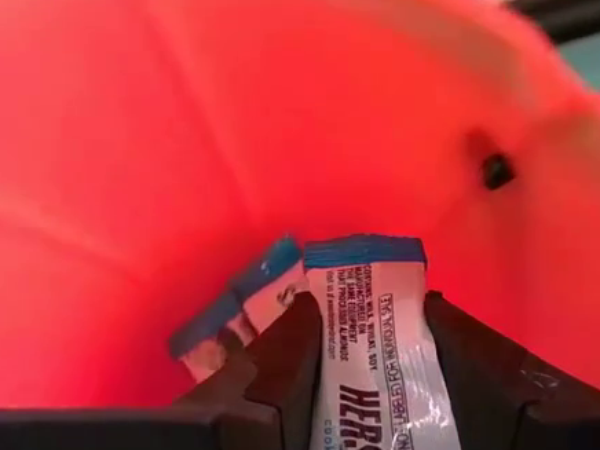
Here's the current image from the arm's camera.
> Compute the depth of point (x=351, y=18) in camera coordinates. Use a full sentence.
The image puts point (x=351, y=18) at a depth of 156 mm.
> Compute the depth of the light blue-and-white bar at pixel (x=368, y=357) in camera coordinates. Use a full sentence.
The image puts the light blue-and-white bar at pixel (x=368, y=357) at a depth of 86 mm.
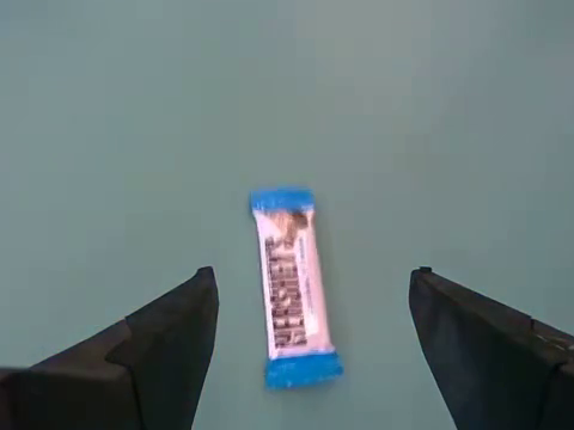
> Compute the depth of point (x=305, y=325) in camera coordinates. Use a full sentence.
The image puts point (x=305, y=325) at a depth of 175 mm.
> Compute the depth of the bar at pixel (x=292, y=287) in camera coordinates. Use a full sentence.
The image puts the bar at pixel (x=292, y=287) at a depth of 182 mm.
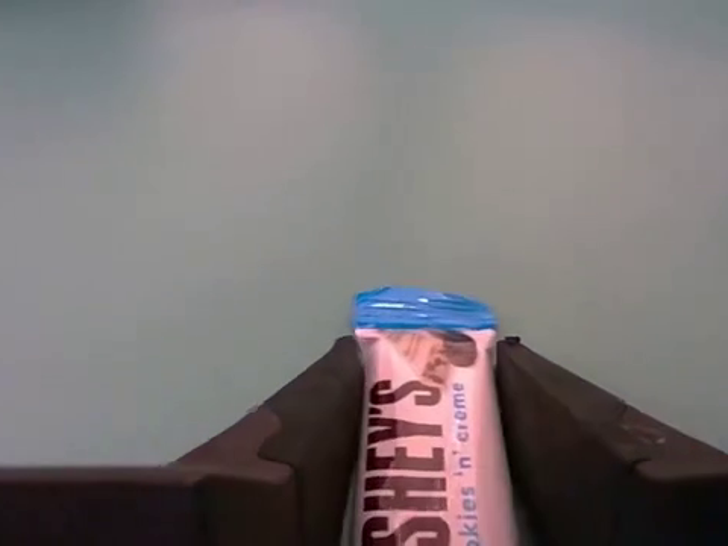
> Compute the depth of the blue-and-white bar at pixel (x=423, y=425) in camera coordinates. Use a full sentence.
The image puts the blue-and-white bar at pixel (x=423, y=425) at a depth of 94 mm.
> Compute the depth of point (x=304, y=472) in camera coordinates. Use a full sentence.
The image puts point (x=304, y=472) at a depth of 61 mm.
